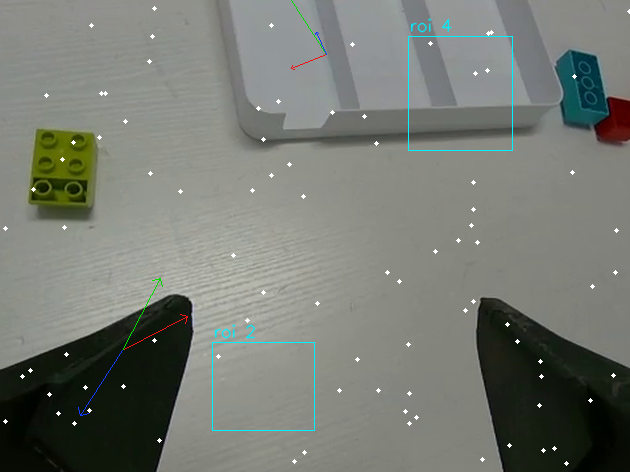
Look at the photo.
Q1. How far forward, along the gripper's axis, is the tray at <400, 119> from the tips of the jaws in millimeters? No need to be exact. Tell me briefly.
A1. About 238 millimetres along the axis.

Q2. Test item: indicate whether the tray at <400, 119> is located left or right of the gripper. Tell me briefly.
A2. Right!

